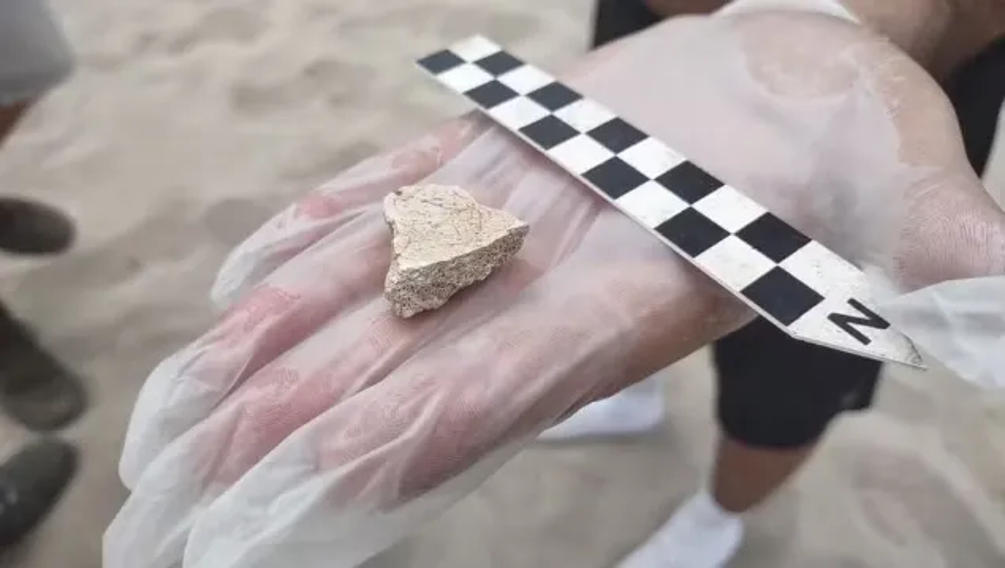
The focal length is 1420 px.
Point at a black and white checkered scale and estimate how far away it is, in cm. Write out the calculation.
Location: (679, 203)
Edge pixels: (442, 51), (921, 364)
Apparent span = √((921 - 442)² + (364 - 51)²) = 572 px
True span ≈ 12.3 cm
Depth = focal length × true span / apparent span = 1420 × 12.3 / 572 = 30.5 cm
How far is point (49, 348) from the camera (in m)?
0.457
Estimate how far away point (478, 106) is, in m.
0.338
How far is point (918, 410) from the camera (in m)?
0.454
